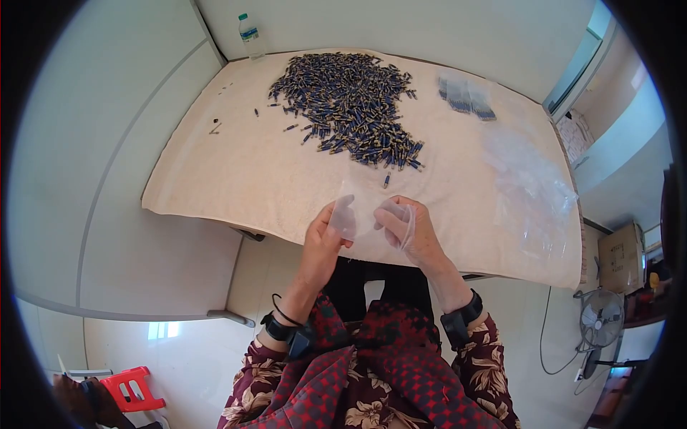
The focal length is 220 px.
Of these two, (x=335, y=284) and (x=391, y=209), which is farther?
(x=335, y=284)

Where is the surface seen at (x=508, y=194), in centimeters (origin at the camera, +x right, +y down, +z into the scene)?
(37.6, -5.5, 39.6)

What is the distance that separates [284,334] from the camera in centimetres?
31.8

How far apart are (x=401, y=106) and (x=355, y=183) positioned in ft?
0.880

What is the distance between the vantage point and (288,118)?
1.684 feet

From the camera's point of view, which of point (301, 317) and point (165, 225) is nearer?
point (301, 317)

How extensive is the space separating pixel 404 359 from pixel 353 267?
0.386 meters

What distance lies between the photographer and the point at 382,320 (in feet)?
1.531

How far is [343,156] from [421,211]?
22.4 centimetres

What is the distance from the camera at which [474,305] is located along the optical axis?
0.942ft

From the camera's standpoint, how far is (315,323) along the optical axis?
50.1 centimetres

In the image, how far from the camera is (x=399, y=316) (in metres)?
0.477

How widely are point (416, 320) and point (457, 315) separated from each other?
249 mm

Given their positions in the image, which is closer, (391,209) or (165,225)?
(391,209)

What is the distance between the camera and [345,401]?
19.3cm

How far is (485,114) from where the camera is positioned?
1.607 ft

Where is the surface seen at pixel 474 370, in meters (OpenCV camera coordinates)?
(0.203, 0.237, 0.235)

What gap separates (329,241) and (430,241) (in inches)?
5.57

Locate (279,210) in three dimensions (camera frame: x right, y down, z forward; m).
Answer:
(-0.127, -0.016, 0.427)

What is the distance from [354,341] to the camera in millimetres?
405

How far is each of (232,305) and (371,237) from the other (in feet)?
3.568
